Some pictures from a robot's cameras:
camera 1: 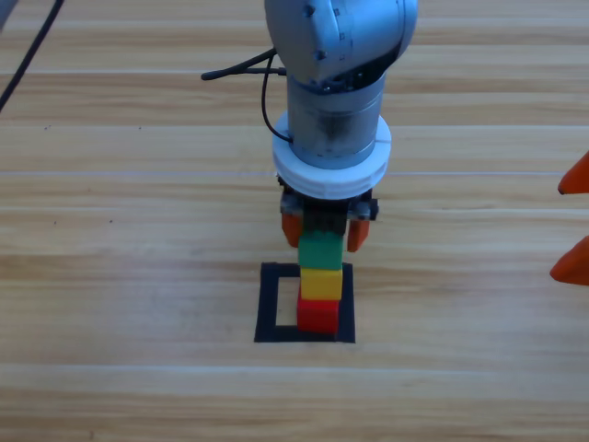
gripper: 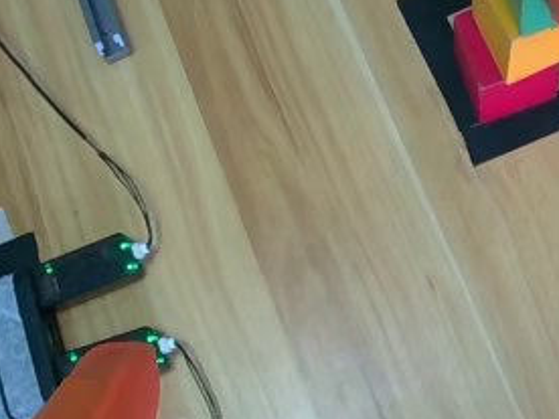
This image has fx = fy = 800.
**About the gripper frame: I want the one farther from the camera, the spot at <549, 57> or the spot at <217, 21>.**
the spot at <217, 21>

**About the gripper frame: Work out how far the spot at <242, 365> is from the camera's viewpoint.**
39.7 cm

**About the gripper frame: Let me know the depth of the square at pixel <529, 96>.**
39.0 cm

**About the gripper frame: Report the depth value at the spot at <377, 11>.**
43.7 cm

